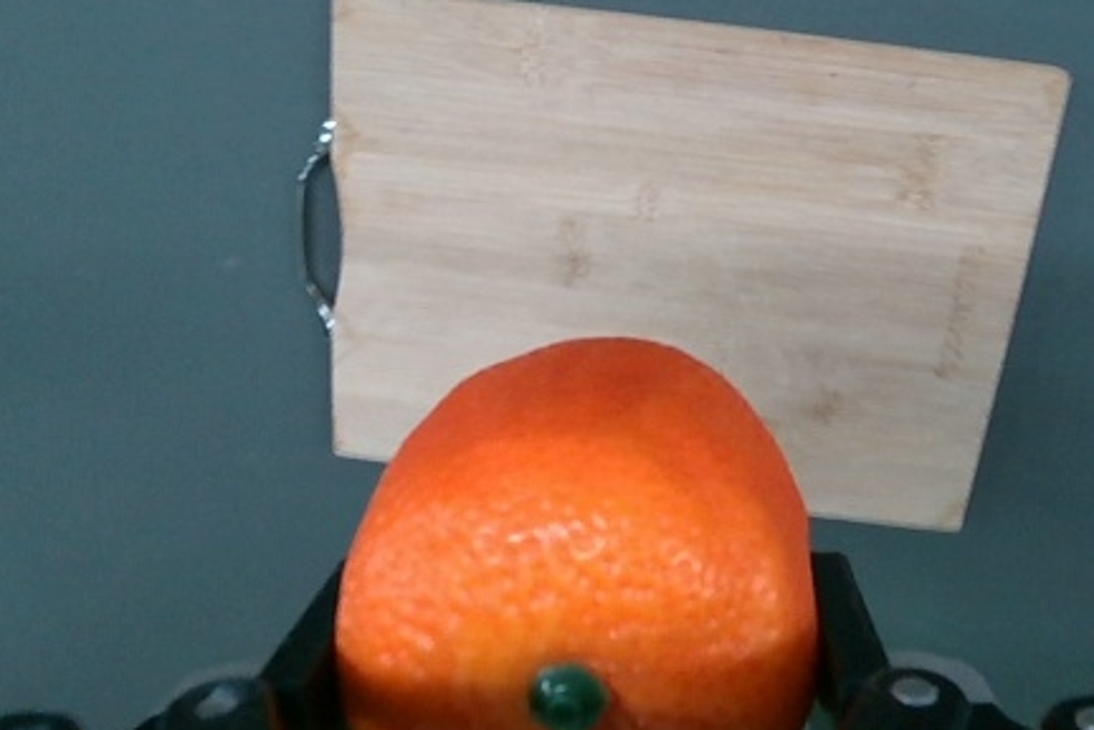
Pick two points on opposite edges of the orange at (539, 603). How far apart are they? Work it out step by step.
Physical span ≈ 6.2 cm
Endpoints: (337, 618), (812, 583)
Span in pixels = √((812 − 337)² + (618 − 583)²) = 476 px
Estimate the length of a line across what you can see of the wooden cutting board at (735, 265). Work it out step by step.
Physical span ≈ 32.5 cm
Endpoints: (340, 216), (1016, 301)
Span in pixels = √((1016 − 340)² + (301 − 216)²) = 681 px
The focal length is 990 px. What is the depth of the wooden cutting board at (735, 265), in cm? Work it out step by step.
Distance = focal length × physical span / span in pixels = 990 × 32.5 / 681 = 47.2 cm
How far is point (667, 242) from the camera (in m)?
0.47
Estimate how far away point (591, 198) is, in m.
0.46
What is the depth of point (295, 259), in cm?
49.0
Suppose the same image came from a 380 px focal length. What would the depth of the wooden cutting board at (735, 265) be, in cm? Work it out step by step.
Distance = focal length × physical span / span in pixels = 380 × 32.5 / 681 = 18.1 cm
